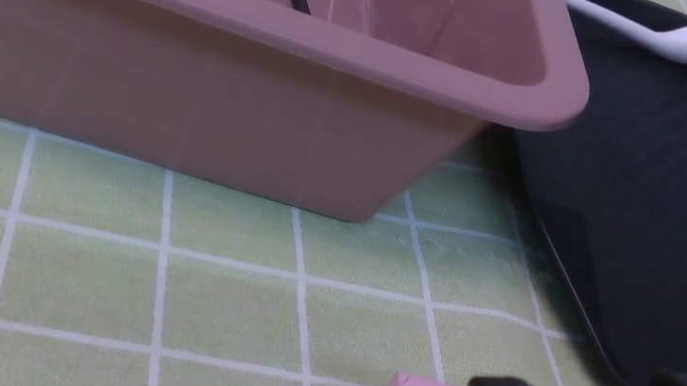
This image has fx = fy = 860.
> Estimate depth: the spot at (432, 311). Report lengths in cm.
31.9 centimetres.
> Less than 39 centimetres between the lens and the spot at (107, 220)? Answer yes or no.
Yes.
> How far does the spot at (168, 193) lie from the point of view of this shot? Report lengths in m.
0.304 metres.
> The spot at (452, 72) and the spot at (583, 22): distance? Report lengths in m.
0.274 metres.
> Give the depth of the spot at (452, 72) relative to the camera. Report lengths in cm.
25.0 centimetres.
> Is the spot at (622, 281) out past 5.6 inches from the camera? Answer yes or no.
Yes.
